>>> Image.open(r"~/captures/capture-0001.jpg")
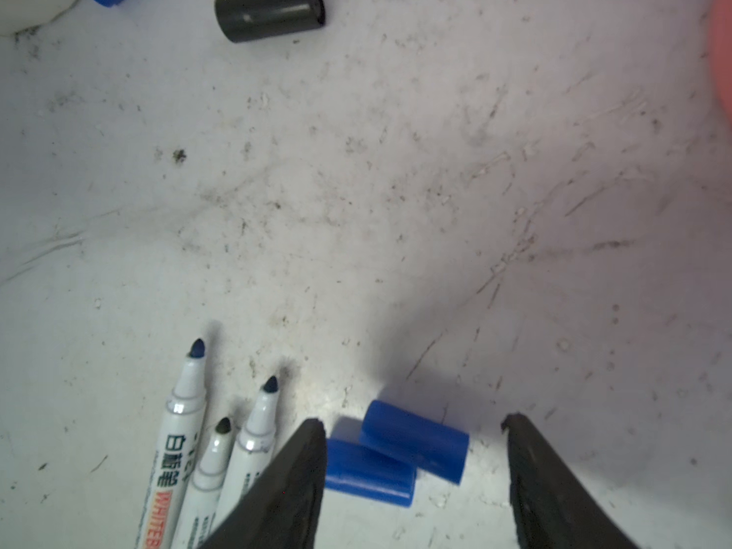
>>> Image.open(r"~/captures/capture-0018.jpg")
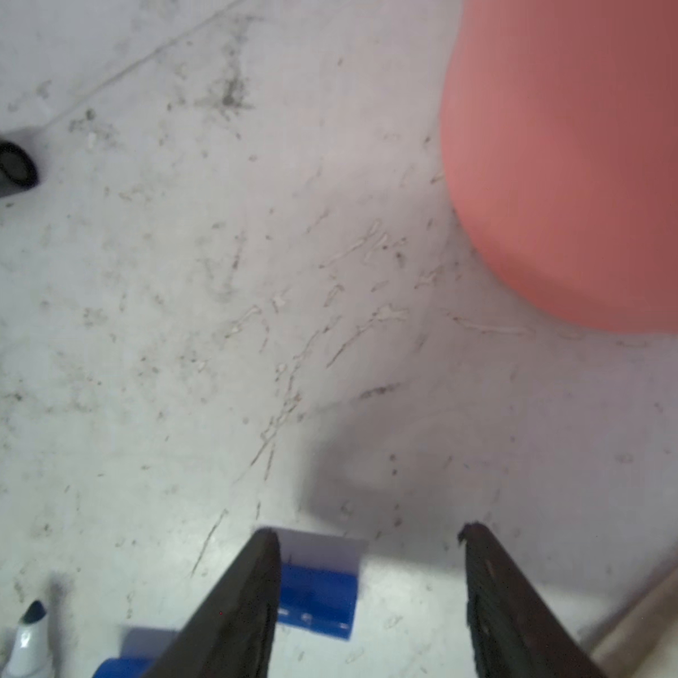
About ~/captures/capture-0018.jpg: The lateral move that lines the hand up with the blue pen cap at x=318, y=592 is 12 millimetres to the left.
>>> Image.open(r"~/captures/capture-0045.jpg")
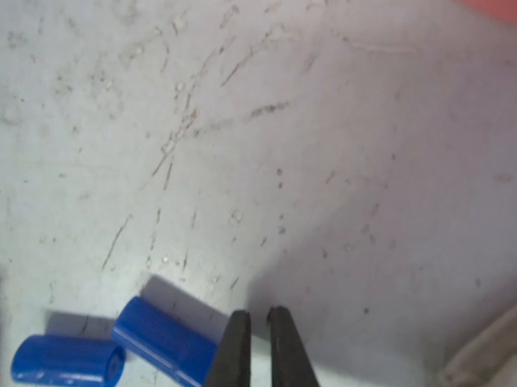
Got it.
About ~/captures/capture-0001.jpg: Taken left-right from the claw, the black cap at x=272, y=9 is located 44 millimetres to the left.
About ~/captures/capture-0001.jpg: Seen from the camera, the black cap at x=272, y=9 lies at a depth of 109 millimetres.
